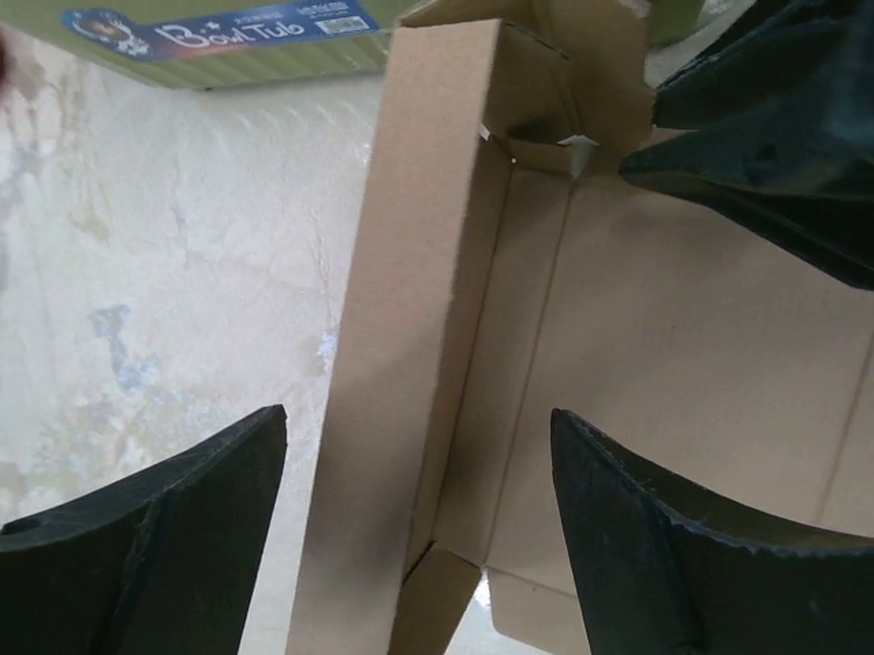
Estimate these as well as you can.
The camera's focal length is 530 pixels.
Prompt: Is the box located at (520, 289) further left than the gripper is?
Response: No

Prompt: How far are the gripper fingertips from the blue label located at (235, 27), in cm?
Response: That's about 16.4 cm.

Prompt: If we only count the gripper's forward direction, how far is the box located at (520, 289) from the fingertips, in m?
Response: 0.103 m from the fingertips.

